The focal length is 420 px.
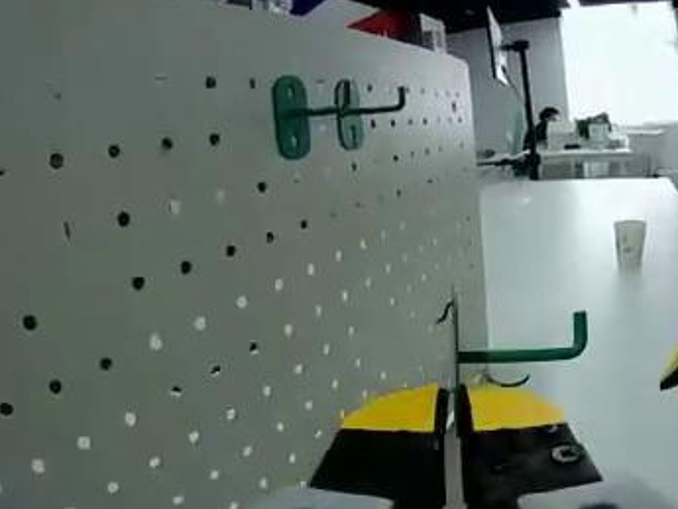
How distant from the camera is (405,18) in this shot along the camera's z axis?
398.4 centimetres

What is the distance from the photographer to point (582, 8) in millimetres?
3816

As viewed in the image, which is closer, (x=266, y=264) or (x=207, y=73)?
(x=207, y=73)

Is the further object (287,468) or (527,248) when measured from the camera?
(527,248)

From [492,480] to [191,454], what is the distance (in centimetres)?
16.3

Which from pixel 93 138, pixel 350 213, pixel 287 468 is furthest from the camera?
pixel 350 213

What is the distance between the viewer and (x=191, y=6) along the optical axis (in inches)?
6.19

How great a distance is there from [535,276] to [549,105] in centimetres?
470.4

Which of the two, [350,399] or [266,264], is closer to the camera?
[266,264]

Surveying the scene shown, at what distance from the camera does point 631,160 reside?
264.6cm

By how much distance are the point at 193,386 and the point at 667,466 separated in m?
0.38

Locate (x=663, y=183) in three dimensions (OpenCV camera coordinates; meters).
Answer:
(1.303, -0.253, 1.296)

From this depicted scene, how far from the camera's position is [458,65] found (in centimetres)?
38.5

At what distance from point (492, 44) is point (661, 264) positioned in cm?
151.0

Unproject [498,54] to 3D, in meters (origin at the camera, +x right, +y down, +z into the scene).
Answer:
(0.762, -0.995, 1.779)

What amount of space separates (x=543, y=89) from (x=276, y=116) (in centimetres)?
533.7

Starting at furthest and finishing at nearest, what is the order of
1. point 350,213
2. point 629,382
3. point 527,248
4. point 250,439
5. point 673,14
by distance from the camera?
point 673,14 → point 527,248 → point 629,382 → point 350,213 → point 250,439

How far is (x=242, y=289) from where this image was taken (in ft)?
0.67

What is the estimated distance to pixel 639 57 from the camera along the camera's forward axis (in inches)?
140.93

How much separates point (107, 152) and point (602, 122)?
4.06m

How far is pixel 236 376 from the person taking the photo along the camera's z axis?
0.663ft

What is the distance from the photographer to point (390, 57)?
0.930 ft

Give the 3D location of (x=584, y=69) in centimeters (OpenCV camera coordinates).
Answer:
(292.9, -223.2, 404.4)
